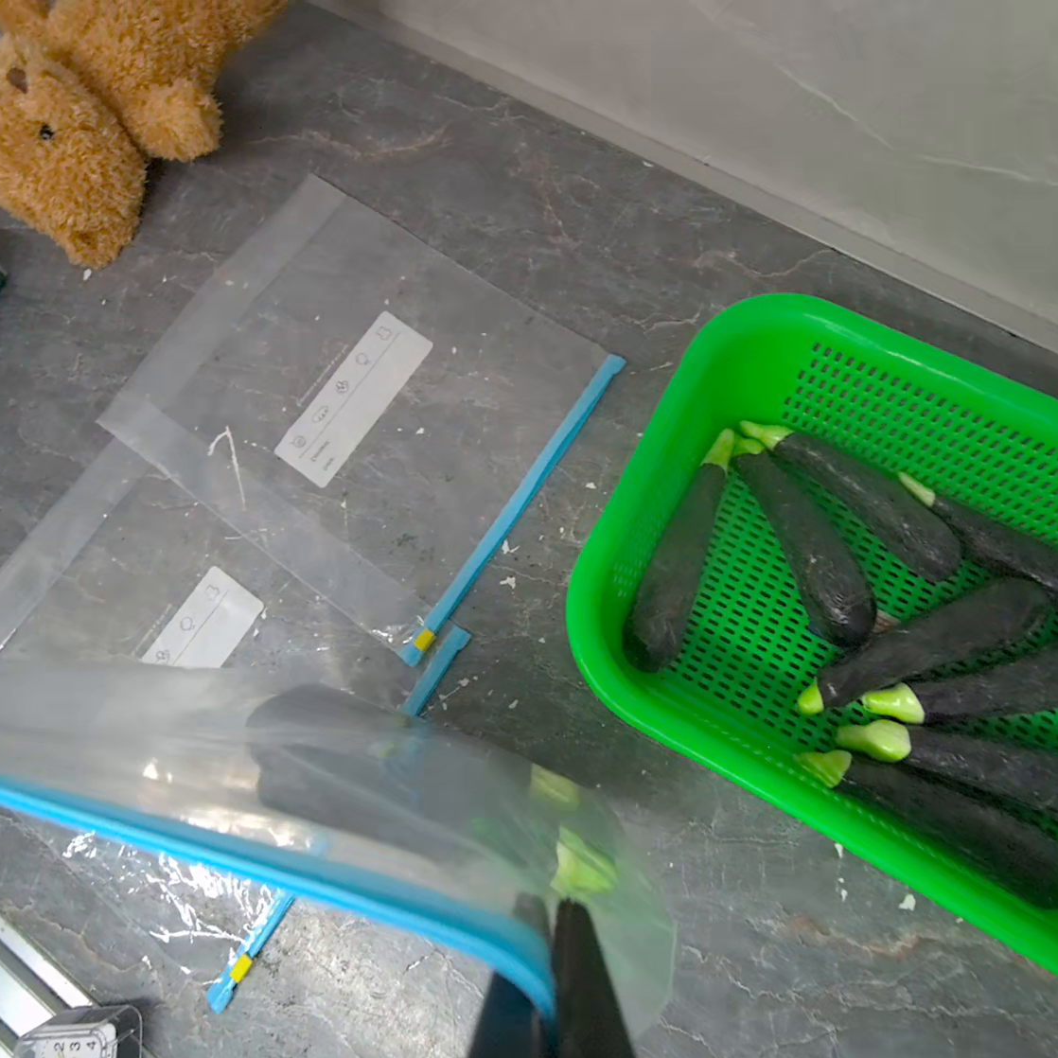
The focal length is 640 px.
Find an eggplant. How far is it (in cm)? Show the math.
Pixel: (827, 573)
Edges: (768, 457), (859, 643)
Apparent span = √((859 − 768)² + (643 − 457)²) = 207 px
Real span ≈ 12.7 cm
Distance from the camera = focal length × real span / apparent span = 640 × 12.7 / 207 = 39.3 cm
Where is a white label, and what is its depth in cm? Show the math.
Pixel: (392, 348)
Edges: (298, 470), (409, 326)
Apparent span = √((409 − 298)² + (470 − 326)²) = 182 px
Real span ≈ 13.7 cm
Distance from the camera = focal length × real span / apparent span = 640 × 13.7 / 182 = 48.2 cm
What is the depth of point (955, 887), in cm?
30.6
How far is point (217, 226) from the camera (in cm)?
54.3
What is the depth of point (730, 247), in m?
0.512
